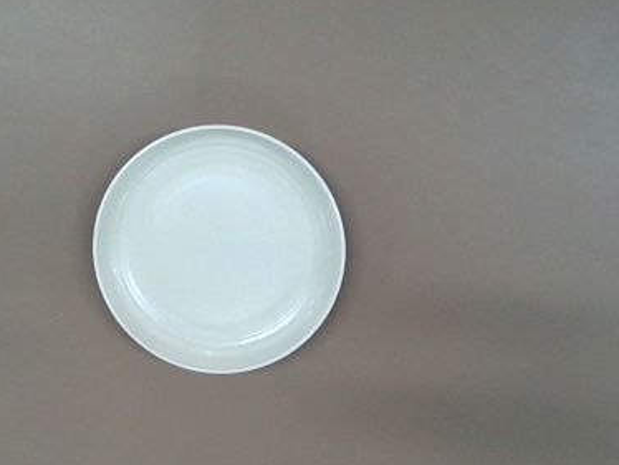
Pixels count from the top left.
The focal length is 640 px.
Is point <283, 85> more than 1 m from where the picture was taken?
no

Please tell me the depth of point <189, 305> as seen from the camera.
around 0.525 m

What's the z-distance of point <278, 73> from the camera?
around 0.509 m

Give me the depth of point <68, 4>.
around 0.492 m

